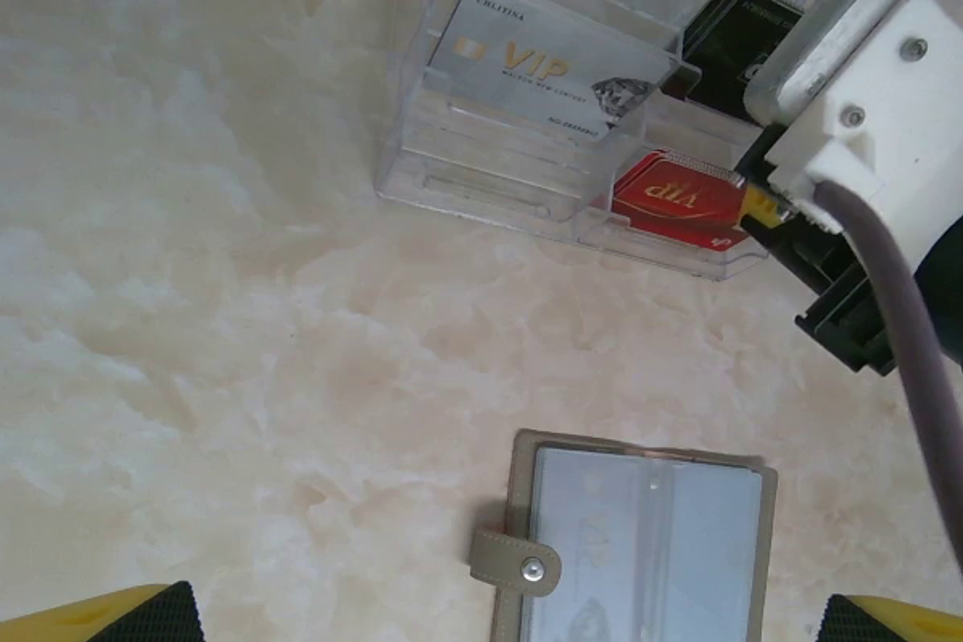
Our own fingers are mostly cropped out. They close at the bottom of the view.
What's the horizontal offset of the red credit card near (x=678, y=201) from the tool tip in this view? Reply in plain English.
The lateral offset of the red credit card near (x=678, y=201) from the gripper fingertips is 8.1 centimetres to the right.
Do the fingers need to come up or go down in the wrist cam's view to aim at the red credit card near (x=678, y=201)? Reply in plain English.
For the jaws to point directly at the red credit card near (x=678, y=201), the camera frame direction is up.
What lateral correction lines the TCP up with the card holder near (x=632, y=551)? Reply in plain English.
The off-center distance of the card holder near (x=632, y=551) from the gripper centerline is 5.9 centimetres to the right.
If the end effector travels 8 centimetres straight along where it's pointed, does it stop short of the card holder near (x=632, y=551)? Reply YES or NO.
YES
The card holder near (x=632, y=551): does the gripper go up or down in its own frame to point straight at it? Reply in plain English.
In the tool frame, pointing straight at the card holder near (x=632, y=551) requires the gripper to move down.
